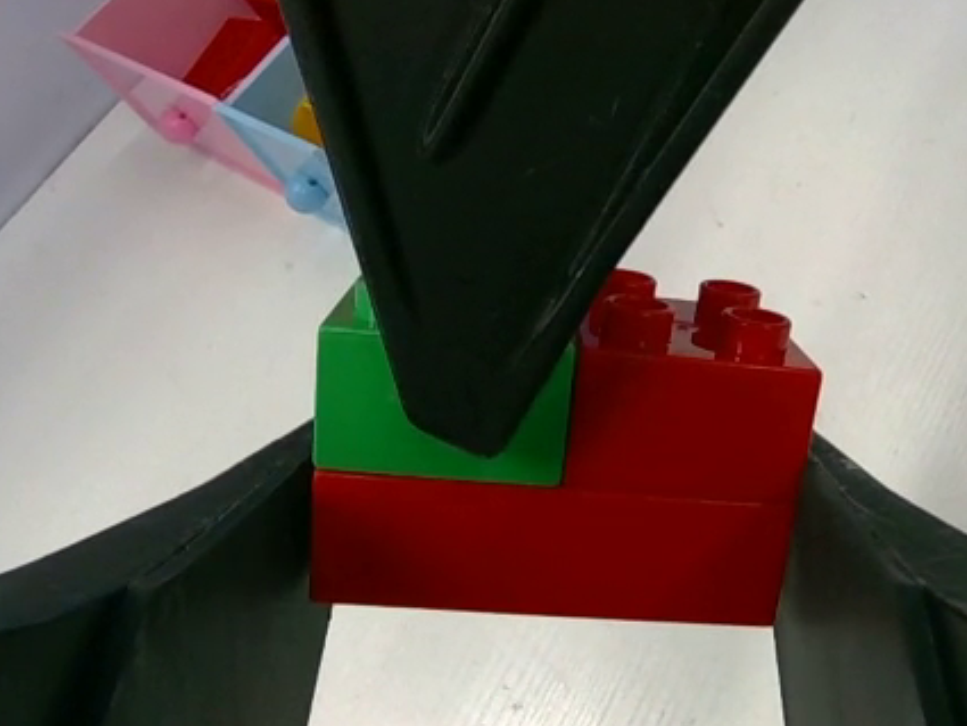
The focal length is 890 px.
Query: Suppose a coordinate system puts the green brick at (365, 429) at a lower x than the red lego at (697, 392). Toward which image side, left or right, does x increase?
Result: Right.
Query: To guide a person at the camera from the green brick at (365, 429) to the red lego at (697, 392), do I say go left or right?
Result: Right.
